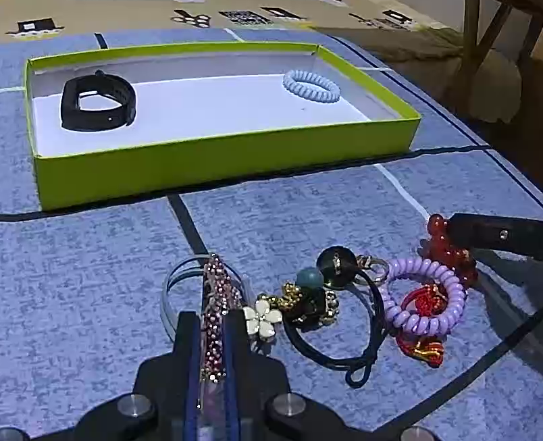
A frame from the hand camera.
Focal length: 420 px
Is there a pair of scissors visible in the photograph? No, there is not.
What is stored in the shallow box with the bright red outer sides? The box's sides are green, not red; it holds a black wristband and a light blue coil.
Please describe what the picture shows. A dark gripper reaches toward an assortment of bracelets and coiled bands on a blue patterned cloth, in front of a shallow tray holding a black wristband and another coiled band.
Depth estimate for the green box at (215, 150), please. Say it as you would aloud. Twenty-three centimetres.
